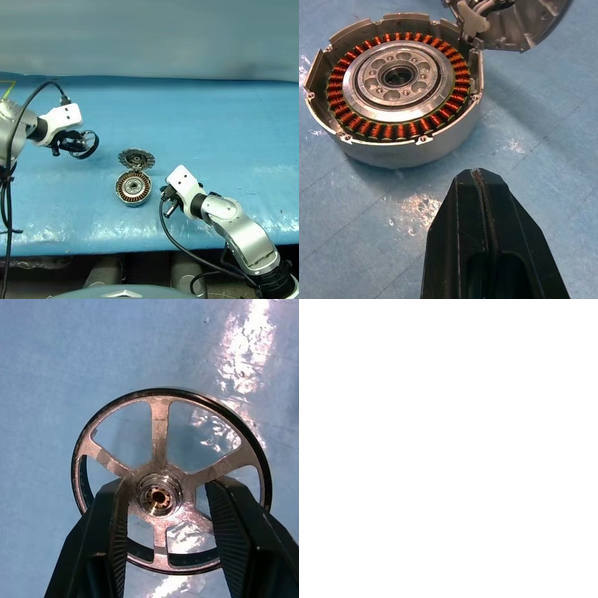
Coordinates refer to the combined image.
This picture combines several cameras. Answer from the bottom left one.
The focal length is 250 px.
The vector from the spoked rotor at pixel <168, 486> to the spot at <72, 312> has a length of 17.6 centimeters.
Between the spoked rotor at pixel <168, 486> and the spot at <29, 481>, the more distant from the lens is the spot at <29, 481>.
In camera coordinates, the spot at <72, 312> has a depth of 19.8 centimeters.
The spot at <197, 434> is at a depth of 18.2 centimeters.
Measured from the camera, the closer of the spot at <244, 581> and the spot at <34, 411> is the spot at <244, 581>.
